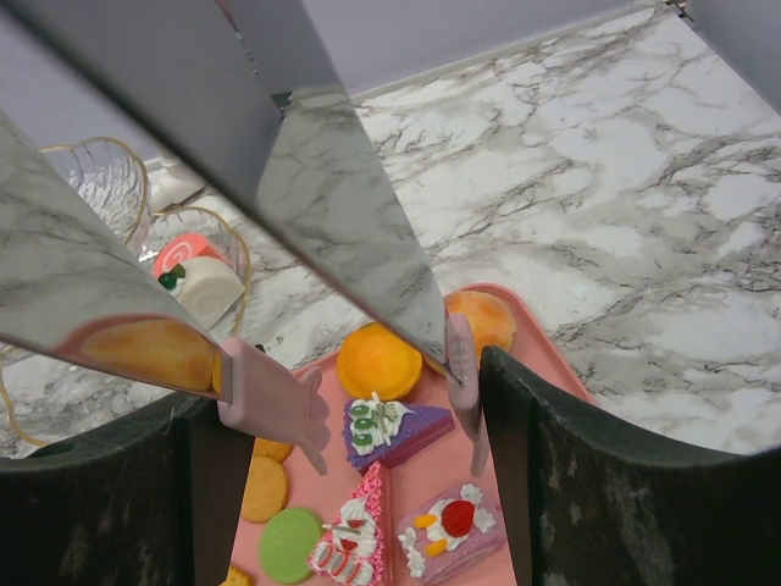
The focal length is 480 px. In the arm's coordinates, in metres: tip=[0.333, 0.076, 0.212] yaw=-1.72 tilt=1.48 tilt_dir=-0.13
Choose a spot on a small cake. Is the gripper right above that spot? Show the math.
Small cake: pixel (454, 530)
Spot straight below the gripper: (453, 480)
Offset right in the image ≈ 0.000 m
Offset up in the image ≈ -0.027 m
Image right, in the arm's axes = (cos(yaw), sin(yaw)) = (cos(-1.72), sin(-1.72)) = (-0.149, -0.989)
Image up, in the arm's axes = (-sin(yaw), cos(yaw)) = (0.989, -0.149)
Move = offset right × image right + offset up × image up = 0.000 × (-0.149, -0.989) + (-0.027) × (0.989, -0.149) = (-0.027, 0.004) m
Goal = tip + move = (0.333, 0.076) + (-0.027, 0.004) = (0.306, 0.080) m
Length of the move = √((-0.027)² + 0.004²) = 0.027 m
Lined up (within 0.02 m)? 0.027 ≥ 0.02, so no
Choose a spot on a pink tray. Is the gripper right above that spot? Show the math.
Pink tray: pixel (432, 470)
Spot straight below the gripper: (453, 480)
Offset right in the image ≈ -0.019 m
Offset up in the image ≈ 0.017 m
Image right, in the arm's axes = (cos(yaw), sin(yaw)) = (cos(-1.72), sin(-1.72)) = (-0.149, -0.989)
Image up, in the arm's axes = (-sin(yaw), cos(yaw)) = (0.989, -0.149)
Move = offset right × image right + offset up × image up = -0.019 × (-0.149, -0.989) + 0.017 × (0.989, -0.149) = (0.020, 0.016) m
Goal = tip + move = (0.333, 0.076) + (0.020, 0.016) = (0.353, 0.092) m
Length of the move = √(0.020² + 0.016²) = 0.026 m
Lined up (within 0.02 m)? 0.026 ≥ 0.02, so no
